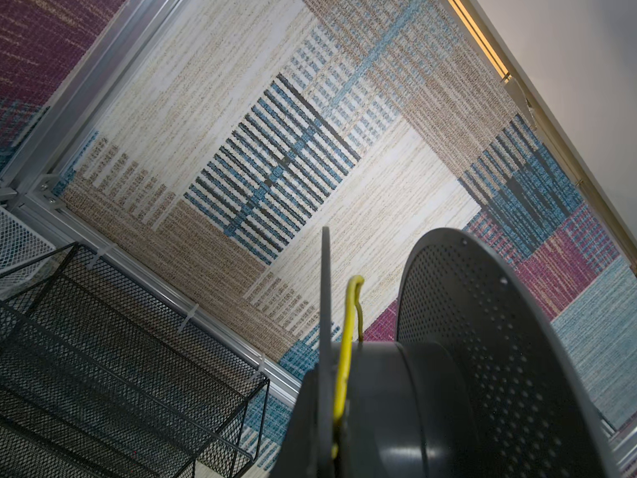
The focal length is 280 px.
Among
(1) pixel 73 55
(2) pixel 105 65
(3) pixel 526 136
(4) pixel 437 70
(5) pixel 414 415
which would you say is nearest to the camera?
(5) pixel 414 415

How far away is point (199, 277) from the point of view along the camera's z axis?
0.451 m

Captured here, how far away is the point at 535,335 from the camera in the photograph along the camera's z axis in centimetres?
8.5

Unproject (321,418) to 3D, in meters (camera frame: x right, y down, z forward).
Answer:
(0.001, 0.044, 0.077)

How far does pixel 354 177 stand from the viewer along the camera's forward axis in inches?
16.64

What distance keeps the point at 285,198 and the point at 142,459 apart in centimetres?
48.4

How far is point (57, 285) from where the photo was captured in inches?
15.80

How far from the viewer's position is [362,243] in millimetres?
453

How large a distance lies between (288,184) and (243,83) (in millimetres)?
139

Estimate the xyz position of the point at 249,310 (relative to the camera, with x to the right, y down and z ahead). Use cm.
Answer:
(-11.2, 10.8, 47.4)

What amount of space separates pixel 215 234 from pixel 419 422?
0.408 meters

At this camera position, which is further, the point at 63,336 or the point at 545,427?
the point at 63,336

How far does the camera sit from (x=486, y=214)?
45.4 centimetres

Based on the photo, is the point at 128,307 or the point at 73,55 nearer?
the point at 73,55

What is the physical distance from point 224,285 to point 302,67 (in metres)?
0.324

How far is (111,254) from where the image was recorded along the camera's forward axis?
397mm

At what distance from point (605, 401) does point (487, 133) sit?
0.648 metres

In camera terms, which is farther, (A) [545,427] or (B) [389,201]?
(B) [389,201]

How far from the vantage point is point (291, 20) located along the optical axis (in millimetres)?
364

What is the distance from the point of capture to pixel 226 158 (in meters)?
0.404

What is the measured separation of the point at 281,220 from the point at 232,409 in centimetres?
30.8

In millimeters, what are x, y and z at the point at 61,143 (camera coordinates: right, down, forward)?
(-323, -114, 365)

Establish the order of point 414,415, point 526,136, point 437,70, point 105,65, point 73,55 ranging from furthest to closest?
1. point 526,136
2. point 437,70
3. point 105,65
4. point 73,55
5. point 414,415
